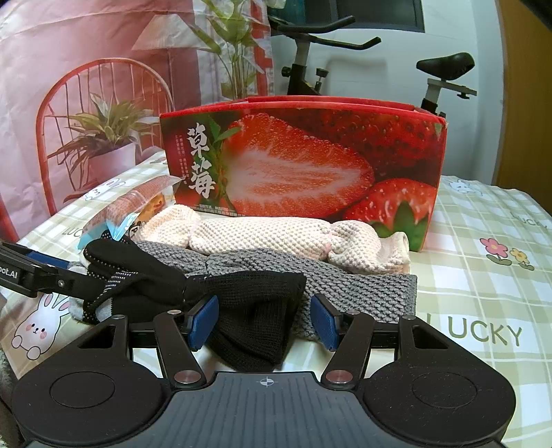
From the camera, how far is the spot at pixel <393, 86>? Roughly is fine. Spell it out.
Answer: ninety-eight centimetres
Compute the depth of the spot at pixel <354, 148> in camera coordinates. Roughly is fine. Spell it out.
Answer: twenty centimetres
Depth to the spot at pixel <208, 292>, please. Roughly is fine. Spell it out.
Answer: fifteen centimetres
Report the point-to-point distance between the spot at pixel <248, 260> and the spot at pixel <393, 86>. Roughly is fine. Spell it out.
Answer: one hundred twenty-seven centimetres
